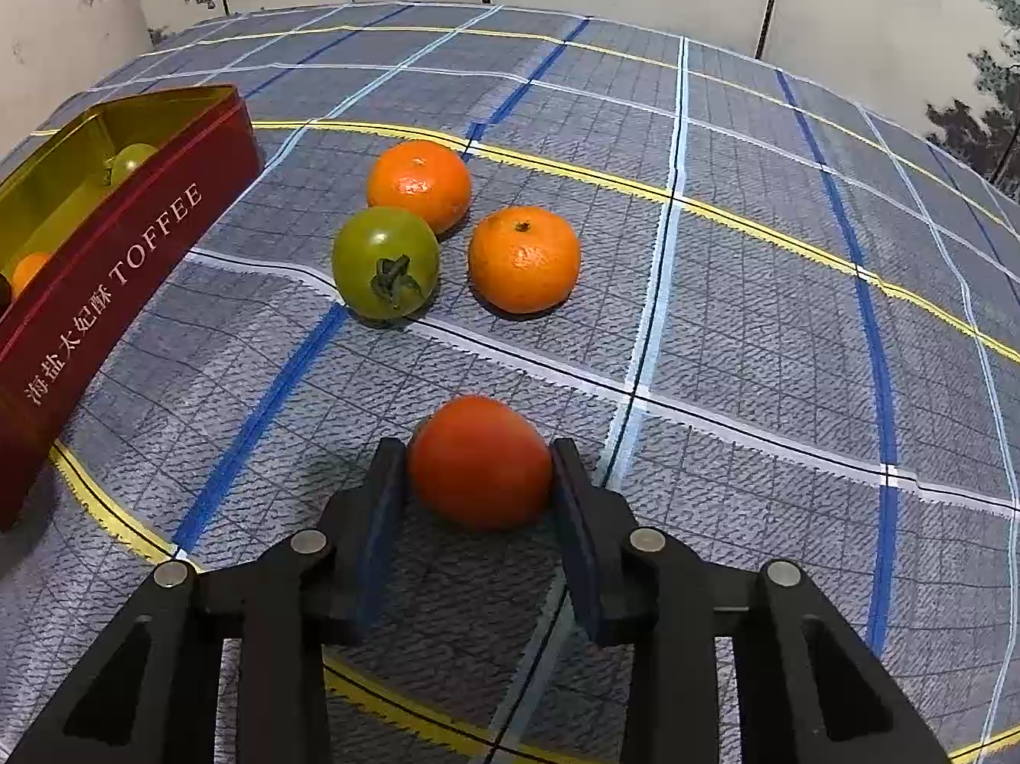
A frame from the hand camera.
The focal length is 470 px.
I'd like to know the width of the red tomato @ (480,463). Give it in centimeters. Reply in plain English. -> Somewhere near 3.5 cm.
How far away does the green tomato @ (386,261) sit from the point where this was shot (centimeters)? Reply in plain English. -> Approximately 13.8 cm.
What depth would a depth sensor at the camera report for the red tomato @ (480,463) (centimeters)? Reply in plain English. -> The red tomato @ (480,463) sits about 10.0 cm away.
